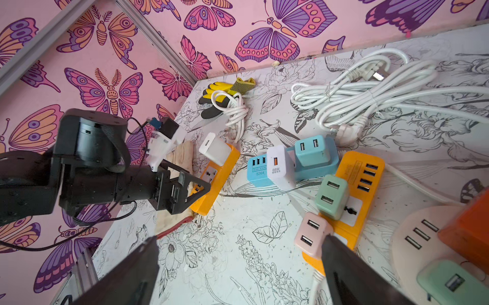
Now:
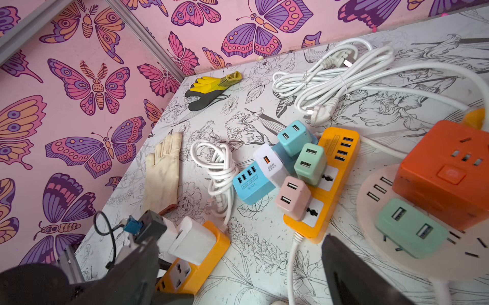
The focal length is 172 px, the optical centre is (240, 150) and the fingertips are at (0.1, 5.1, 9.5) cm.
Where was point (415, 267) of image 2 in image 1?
out of view
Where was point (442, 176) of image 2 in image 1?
out of view
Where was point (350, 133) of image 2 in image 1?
[374, 160]
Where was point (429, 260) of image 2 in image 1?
out of view
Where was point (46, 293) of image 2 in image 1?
out of view
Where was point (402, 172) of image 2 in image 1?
[460, 231]
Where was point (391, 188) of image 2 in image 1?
[436, 235]
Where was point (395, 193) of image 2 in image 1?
[442, 243]
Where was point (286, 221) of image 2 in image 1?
[307, 259]
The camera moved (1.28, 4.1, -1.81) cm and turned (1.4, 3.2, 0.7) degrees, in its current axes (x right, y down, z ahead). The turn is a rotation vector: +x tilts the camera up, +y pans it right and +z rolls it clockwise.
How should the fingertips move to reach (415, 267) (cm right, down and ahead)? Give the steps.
In image 1: out of view, so can't triangulate
Depth ≈ 16.2 cm
Right of the camera ≈ 16.6 cm
Down from the camera ≈ 10.4 cm
Offset = (right, down, depth) − fingertips = (16.6, 10.4, 16.2) − (0.1, 5.1, 9.5) = (16.5, 5.3, 6.7) cm
Between the fingers? no
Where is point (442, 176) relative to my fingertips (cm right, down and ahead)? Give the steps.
In image 1: out of view, so can't triangulate
Depth ≈ 14.0 cm
Right of the camera ≈ 16.6 cm
Down from the camera ≈ 2.0 cm
Offset = (right, down, depth) − fingertips = (16.6, 2.0, 14.0) − (0.1, 5.1, 9.5) = (16.5, -3.1, 4.5) cm
Between the fingers? no
